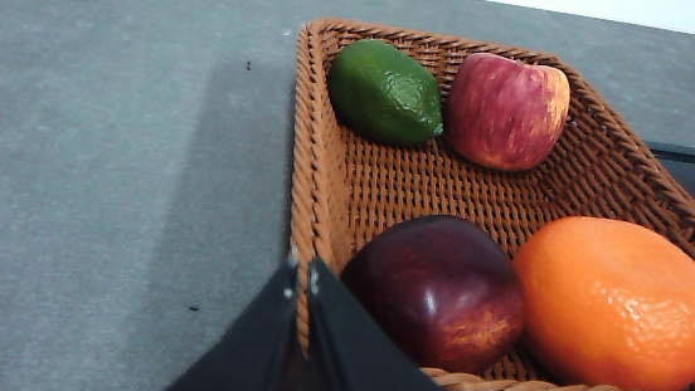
Question: For the orange at (610, 286), the stationary target, which direction must the basket at (358, 185) be moved horizontally in the image?
Answer: Right.

Question: would the red-yellow apple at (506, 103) travel farther from the camera or closer to it on its way to the orange at (610, 286)?
Answer: Closer.

Question: The red-yellow apple: which way does the basket at (358, 185) have to move to get there, right or left?
Answer: Right.

Question: If the robot picked up the basket at (358, 185) and carried it to the orange at (610, 286), would that object end up farther from the camera or closer to it than where it started?
Answer: Closer.

Question: For moving the orange at (610, 286) to the red-yellow apple, state the direction in the image: up or down.
Answer: Up.

